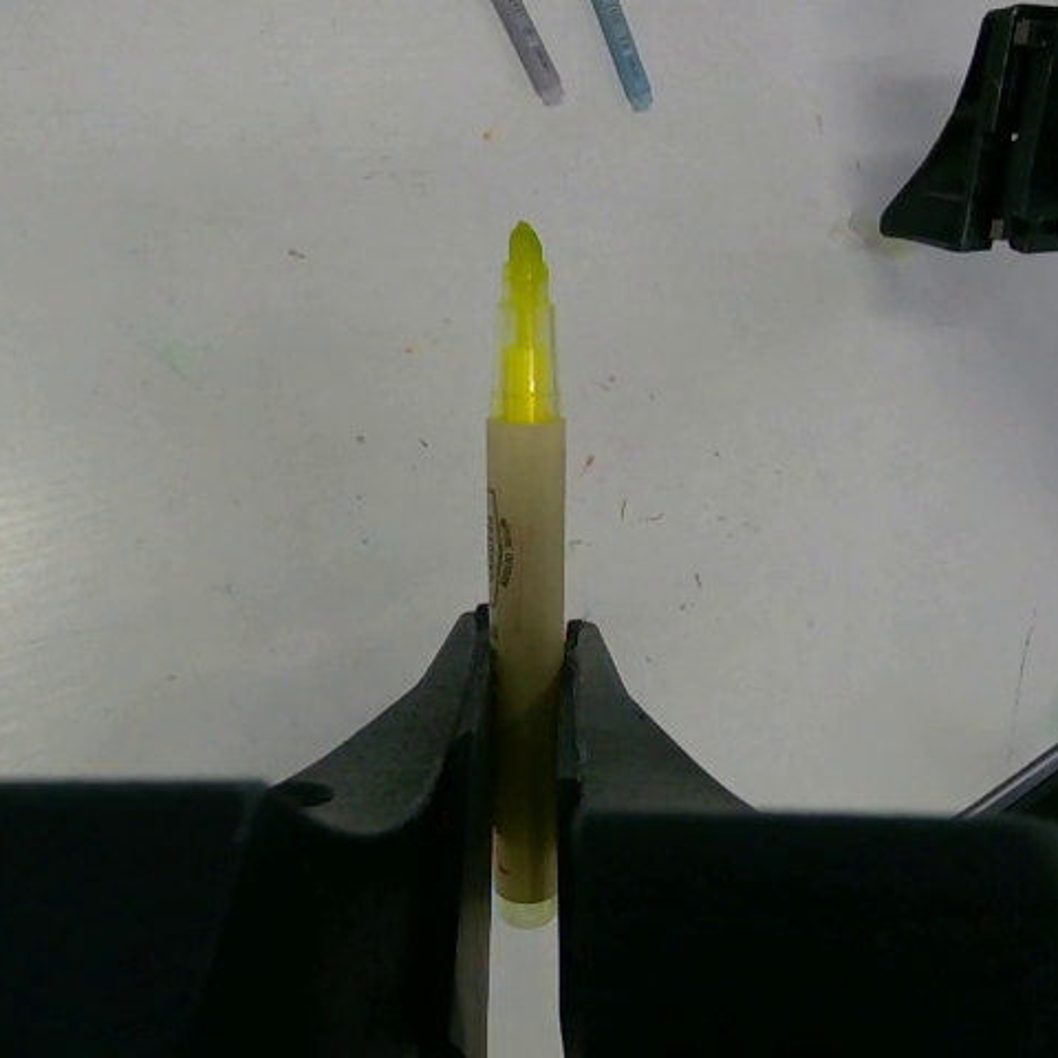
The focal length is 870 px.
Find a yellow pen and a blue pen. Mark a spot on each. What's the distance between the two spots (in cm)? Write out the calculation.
Yellow pen: pixel (525, 428), depth ≈ 11.3 cm
Blue pen: pixel (629, 54), depth ≈ 41.5 cm
Gap in the image plane ≈ 22.1 cm
Depth gap = 41.5 - 11.3 = 30.2 cm
Straight-line distance = √(gap in the image plane² + depth gap²) = √(22.1² + 30.2²) = 37.4 cm
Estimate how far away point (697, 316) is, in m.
0.430
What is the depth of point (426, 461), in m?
0.353
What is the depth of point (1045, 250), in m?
0.403
